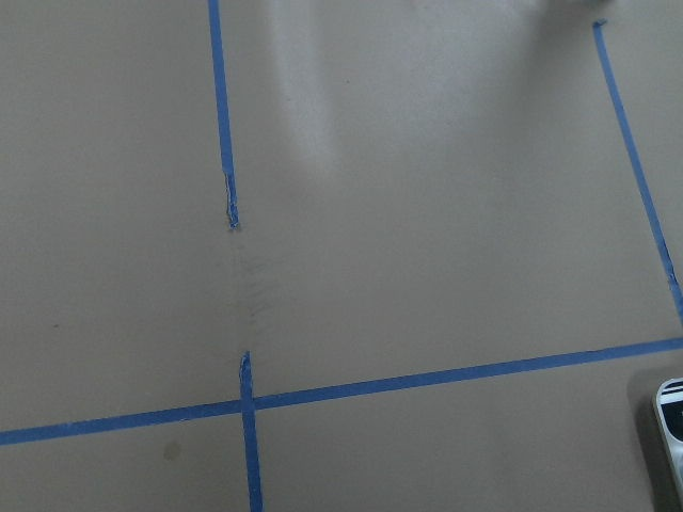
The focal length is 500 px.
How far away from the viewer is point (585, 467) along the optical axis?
412mm

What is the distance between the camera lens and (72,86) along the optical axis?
1.471 feet

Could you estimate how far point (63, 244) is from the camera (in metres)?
0.41

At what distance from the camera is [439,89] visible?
492mm

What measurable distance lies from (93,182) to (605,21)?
0.55m

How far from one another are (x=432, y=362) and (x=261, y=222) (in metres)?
0.19

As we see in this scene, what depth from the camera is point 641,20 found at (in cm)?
54.3

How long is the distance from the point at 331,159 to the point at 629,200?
293mm

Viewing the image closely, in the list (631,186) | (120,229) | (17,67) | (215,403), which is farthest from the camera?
(631,186)

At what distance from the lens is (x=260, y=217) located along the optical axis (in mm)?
437

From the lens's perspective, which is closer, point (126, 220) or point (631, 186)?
point (126, 220)

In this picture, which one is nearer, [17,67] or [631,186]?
[17,67]

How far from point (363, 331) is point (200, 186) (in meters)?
0.19

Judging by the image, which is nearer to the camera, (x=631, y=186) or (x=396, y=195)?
(x=396, y=195)

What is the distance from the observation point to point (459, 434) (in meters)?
0.41

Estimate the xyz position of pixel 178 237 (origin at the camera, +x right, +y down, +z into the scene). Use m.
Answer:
(-0.139, -0.018, 0.424)

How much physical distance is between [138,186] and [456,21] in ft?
1.17

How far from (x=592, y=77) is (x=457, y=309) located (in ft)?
0.97

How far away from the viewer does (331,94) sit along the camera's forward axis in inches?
18.76

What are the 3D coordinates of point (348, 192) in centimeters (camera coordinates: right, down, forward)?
(0.6, -6.1, 45.3)

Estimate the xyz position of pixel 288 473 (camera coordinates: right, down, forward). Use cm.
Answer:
(-4.1, 16.7, 38.6)

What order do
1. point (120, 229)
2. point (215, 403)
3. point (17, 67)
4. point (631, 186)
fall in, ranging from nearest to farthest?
1. point (215, 403)
2. point (120, 229)
3. point (17, 67)
4. point (631, 186)

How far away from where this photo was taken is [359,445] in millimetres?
397
